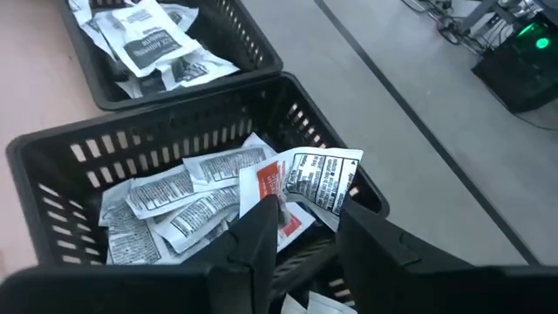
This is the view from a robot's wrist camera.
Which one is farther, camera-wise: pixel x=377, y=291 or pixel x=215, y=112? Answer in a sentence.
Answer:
Comparing pixel x=215, y=112 and pixel x=377, y=291, the more distant object is pixel x=215, y=112.
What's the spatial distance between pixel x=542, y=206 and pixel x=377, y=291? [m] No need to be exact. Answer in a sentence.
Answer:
The real-world distance between pixel x=542, y=206 and pixel x=377, y=291 is approximately 2.0 m.
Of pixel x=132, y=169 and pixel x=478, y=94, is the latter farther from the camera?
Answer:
Yes
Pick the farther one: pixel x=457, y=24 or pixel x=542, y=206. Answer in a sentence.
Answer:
In terms of distance to the camera, between pixel x=457, y=24 and pixel x=542, y=206 the larger belongs to pixel x=457, y=24.
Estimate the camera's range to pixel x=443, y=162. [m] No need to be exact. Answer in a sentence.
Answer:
The estimated depth of pixel x=443, y=162 from the camera is 1.4 m.
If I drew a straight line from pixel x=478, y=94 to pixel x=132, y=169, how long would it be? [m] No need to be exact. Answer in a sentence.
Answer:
The real-world distance between pixel x=478, y=94 and pixel x=132, y=169 is approximately 2.2 m.
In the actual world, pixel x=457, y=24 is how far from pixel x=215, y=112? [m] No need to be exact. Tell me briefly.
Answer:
The distance separating pixel x=457, y=24 and pixel x=215, y=112 is roughly 2.5 m.
